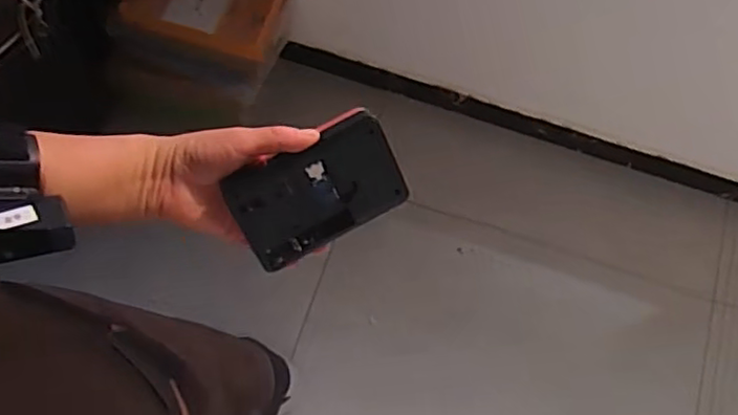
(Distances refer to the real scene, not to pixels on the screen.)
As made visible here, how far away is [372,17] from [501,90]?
0.280 metres

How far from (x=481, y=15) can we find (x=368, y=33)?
0.243 meters

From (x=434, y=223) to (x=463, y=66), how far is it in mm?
306

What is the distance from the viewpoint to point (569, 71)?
1.206 m

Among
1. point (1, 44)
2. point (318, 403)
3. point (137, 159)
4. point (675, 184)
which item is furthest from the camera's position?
point (675, 184)

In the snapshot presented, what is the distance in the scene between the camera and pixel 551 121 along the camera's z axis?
135.4cm

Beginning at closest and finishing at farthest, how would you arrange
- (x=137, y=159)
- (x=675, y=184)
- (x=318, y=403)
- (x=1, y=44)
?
(x=137, y=159)
(x=1, y=44)
(x=318, y=403)
(x=675, y=184)

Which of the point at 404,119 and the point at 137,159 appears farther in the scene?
the point at 404,119

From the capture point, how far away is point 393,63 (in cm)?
137.8

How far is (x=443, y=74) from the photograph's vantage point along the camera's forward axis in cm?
135.1

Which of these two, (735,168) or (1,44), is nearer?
(1,44)

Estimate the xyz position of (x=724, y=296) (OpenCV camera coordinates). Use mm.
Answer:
(657, 164, 1287)

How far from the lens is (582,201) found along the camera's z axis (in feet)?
4.429

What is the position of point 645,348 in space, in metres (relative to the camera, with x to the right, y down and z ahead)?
(0.846, 0.432, 2.137)

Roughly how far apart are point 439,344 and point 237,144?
87.5 cm

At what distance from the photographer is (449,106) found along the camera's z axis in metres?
1.422

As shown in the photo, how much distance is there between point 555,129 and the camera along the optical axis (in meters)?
1.375

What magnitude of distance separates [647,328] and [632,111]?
1137 millimetres

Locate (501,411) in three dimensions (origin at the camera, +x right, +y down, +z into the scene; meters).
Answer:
(0.230, 0.353, 1.209)

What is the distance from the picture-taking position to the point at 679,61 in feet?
3.599

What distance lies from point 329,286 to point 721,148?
29.69 inches

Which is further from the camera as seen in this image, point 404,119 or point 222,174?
point 404,119

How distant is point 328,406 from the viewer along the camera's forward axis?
3.994ft
